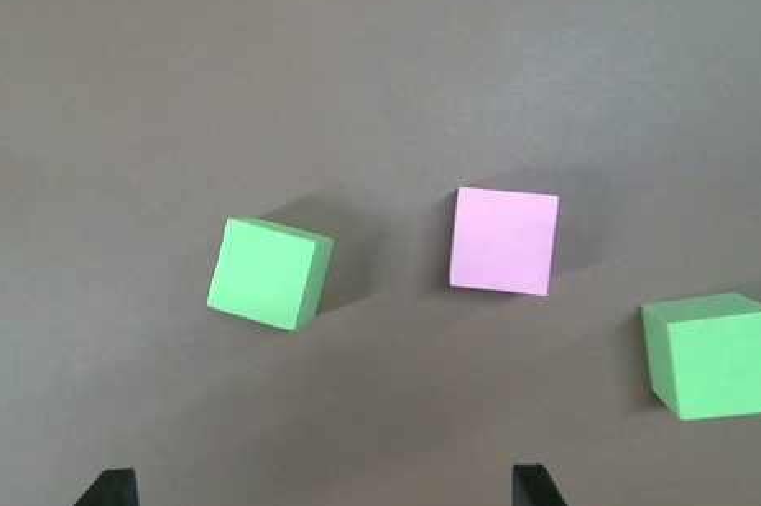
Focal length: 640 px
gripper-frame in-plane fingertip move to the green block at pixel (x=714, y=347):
21.4 cm right; 2.4 cm down
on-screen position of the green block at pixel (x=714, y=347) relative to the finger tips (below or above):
above
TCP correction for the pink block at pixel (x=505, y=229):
9.4 cm right; 4.3 cm up
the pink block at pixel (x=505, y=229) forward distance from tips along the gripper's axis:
22.1 cm
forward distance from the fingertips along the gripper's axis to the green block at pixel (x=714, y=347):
20.1 cm
